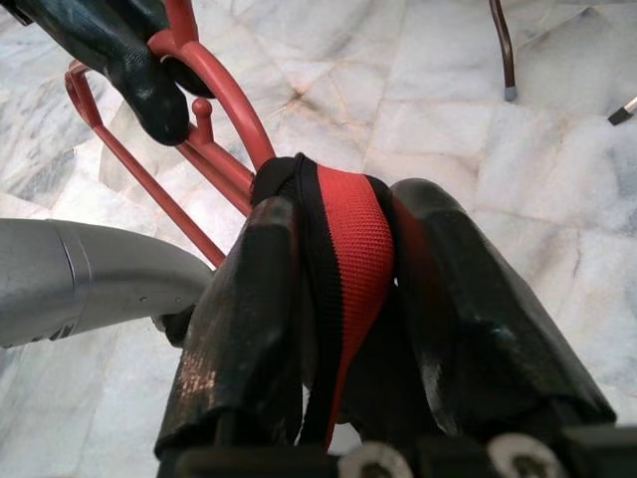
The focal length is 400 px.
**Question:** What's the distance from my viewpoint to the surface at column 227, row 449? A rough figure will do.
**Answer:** 6 centimetres

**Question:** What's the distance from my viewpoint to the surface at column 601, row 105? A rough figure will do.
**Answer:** 88 centimetres

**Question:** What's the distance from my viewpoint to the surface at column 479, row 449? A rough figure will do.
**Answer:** 6 centimetres

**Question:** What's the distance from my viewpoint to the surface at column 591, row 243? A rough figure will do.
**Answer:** 77 centimetres

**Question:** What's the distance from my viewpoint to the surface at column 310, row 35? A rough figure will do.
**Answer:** 112 centimetres

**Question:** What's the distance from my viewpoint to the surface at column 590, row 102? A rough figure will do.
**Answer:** 89 centimetres

